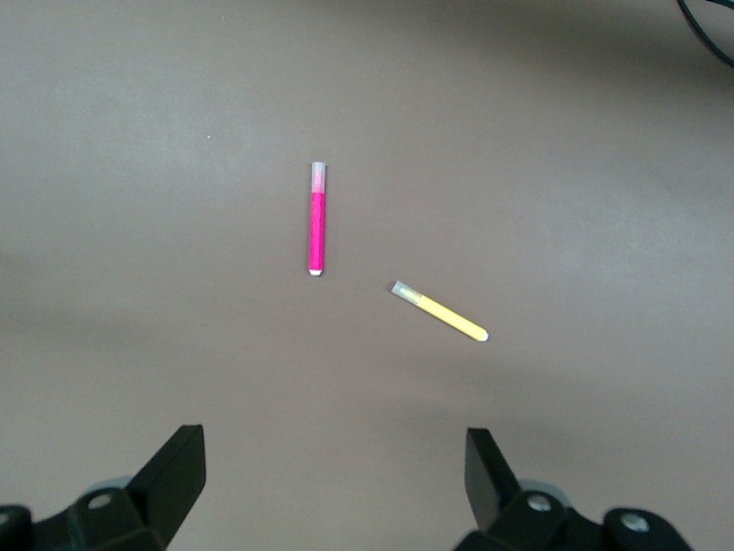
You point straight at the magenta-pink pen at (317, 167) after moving 5 cm left and 15 cm up.
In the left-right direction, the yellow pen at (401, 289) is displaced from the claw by 5 cm right.
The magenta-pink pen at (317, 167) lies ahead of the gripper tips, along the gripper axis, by 38 cm.
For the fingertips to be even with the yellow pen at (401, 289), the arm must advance 38 cm.
